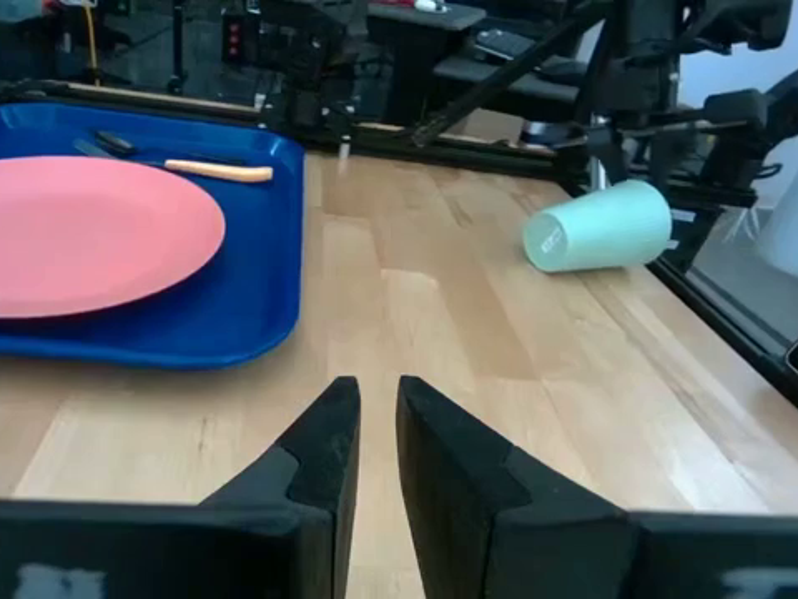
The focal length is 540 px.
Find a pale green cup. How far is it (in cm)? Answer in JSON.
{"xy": [607, 230], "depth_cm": 47.8}
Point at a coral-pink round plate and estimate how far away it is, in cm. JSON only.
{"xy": [52, 235], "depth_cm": 42.3}
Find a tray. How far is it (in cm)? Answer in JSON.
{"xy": [205, 325], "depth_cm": 36.2}
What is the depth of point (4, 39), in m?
1.85
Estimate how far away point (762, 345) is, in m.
0.43
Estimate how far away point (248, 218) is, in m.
0.51
